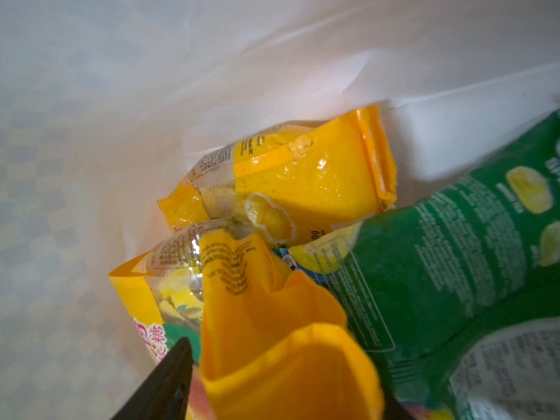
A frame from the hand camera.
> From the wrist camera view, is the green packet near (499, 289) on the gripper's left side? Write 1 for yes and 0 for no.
0
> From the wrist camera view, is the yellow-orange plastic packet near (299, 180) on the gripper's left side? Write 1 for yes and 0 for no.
0
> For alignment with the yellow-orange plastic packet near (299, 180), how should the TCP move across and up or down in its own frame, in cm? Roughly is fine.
right: 2 cm / up: 5 cm
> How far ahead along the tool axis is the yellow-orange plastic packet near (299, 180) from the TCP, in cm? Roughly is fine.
roughly 6 cm
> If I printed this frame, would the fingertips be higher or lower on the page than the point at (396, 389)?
higher
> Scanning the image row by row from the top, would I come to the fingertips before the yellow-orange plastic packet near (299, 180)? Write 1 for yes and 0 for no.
0
